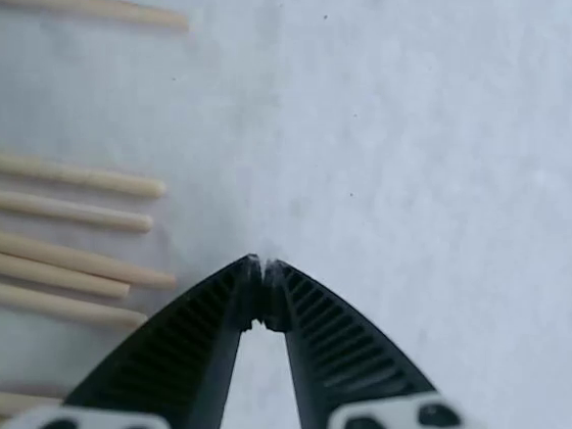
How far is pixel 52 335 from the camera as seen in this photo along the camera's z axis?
0.125m

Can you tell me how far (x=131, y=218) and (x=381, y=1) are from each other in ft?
0.355

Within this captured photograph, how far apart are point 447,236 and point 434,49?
0.064 m

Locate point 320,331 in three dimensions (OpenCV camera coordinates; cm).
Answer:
(0.7, 2.5, 10.1)

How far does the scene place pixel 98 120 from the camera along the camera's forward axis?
133 mm

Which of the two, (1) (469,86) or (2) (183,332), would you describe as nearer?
(2) (183,332)

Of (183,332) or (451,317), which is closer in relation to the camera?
(183,332)

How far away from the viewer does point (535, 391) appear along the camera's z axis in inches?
6.35

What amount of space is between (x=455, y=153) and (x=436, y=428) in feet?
0.347

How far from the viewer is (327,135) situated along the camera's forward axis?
0.150 meters

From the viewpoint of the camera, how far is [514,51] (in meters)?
0.168

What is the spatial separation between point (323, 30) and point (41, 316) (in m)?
0.120

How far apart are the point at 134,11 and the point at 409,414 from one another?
0.128m

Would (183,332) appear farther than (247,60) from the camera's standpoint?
No

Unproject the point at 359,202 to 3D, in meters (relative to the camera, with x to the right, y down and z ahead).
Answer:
(0.024, -0.004, 0.151)

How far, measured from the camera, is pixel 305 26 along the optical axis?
150 mm

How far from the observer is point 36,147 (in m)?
0.128

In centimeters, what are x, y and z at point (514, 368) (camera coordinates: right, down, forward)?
(7.8, 5.2, 16.0)

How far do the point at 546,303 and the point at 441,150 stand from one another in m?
0.066

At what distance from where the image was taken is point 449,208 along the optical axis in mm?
159

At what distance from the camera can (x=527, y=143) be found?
16.7cm
